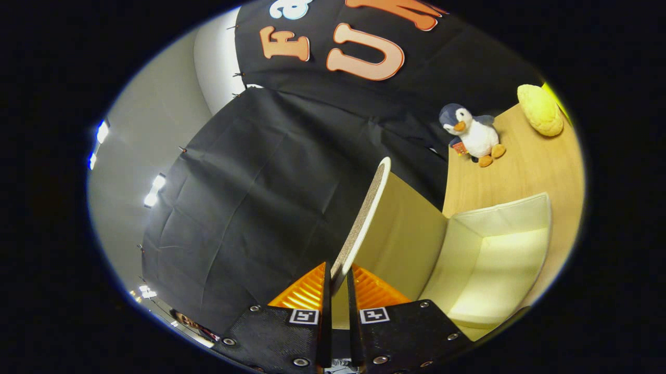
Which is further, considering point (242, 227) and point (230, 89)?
point (230, 89)

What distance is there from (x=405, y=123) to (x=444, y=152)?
296 millimetres

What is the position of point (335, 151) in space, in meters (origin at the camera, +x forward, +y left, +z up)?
(0.837, 0.016, 0.243)

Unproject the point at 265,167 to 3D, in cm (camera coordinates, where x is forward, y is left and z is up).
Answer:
(76.8, 35.6, 15.0)

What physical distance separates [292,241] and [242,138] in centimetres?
68.6

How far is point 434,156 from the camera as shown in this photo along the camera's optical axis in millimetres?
859

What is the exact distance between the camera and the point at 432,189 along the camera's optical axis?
0.889 meters

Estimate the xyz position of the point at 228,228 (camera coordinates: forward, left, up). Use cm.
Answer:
(65.9, 50.7, -18.3)

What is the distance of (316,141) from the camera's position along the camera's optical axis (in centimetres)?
83.4

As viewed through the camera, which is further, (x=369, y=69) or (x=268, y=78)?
(x=268, y=78)

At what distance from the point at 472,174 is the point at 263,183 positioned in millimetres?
855

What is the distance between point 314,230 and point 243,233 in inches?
12.94

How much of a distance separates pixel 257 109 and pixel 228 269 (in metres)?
1.048

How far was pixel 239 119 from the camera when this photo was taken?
0.830 m

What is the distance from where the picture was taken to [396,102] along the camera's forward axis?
0.687 m

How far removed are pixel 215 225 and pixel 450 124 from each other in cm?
102.6

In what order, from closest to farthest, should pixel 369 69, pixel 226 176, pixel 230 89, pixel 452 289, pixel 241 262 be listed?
pixel 452 289 → pixel 369 69 → pixel 241 262 → pixel 226 176 → pixel 230 89

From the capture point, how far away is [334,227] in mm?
730

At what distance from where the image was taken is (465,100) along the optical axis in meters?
0.436

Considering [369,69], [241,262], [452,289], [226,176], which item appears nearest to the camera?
[452,289]

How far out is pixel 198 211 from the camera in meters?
0.653

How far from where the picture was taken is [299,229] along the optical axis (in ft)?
2.319

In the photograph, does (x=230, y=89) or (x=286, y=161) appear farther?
(x=230, y=89)
